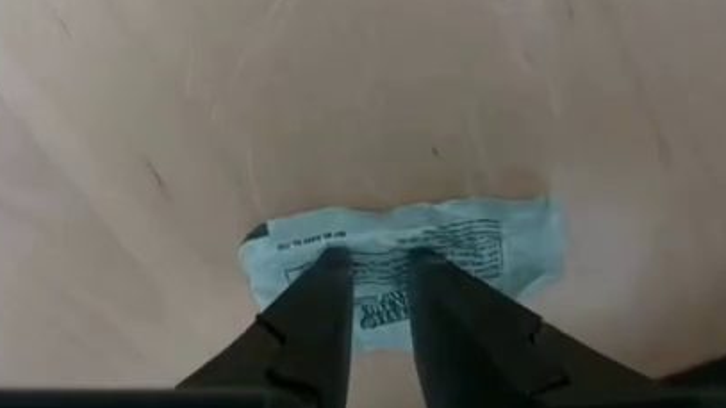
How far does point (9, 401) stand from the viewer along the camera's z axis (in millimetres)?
34

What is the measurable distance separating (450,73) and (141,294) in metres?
0.07

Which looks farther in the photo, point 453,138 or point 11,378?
point 11,378

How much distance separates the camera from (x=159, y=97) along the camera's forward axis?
9.5 centimetres

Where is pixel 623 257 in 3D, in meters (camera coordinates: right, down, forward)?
(0.047, 0.009, 0.108)

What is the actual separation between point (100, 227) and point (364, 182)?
0.05 meters

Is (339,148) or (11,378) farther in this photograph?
(11,378)

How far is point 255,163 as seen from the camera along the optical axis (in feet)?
0.33

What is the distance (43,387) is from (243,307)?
0.05 metres

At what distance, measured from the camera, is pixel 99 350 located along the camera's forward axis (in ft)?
0.39

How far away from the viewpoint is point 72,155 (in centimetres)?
9.9

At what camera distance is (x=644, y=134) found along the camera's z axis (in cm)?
9.8

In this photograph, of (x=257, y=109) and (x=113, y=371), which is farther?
(x=113, y=371)

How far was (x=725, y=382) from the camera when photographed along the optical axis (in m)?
0.12

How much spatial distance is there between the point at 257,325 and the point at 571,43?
64 mm

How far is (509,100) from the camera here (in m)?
0.10

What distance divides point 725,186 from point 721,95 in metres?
0.02

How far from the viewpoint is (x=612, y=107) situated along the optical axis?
0.314 ft

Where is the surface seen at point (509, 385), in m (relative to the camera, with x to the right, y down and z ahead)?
(0.015, 0.019, 0.064)

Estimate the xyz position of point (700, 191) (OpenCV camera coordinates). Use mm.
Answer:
(57, -2, 102)
